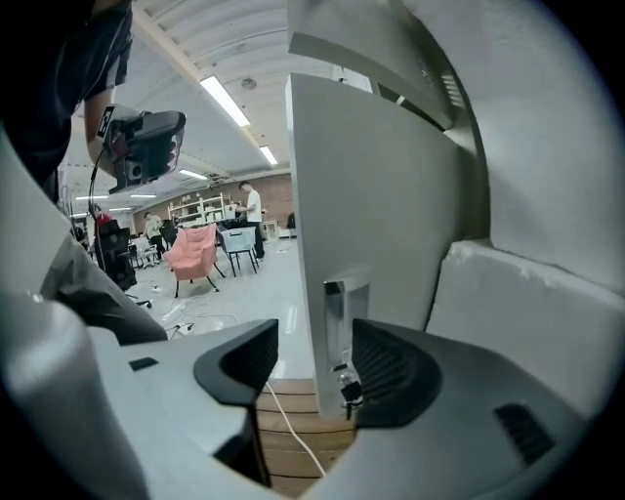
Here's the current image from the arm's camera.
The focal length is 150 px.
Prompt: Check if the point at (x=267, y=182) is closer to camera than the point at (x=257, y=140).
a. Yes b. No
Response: b

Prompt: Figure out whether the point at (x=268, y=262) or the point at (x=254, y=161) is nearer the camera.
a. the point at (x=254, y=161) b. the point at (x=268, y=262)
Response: b

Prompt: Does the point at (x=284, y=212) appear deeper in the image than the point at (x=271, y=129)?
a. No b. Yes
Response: b

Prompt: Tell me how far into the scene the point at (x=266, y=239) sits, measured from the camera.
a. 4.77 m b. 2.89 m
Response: a

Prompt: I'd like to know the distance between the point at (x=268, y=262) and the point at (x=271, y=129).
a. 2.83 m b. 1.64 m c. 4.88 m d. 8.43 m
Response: a

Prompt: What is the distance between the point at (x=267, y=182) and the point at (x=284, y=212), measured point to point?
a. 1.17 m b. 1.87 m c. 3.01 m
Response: a

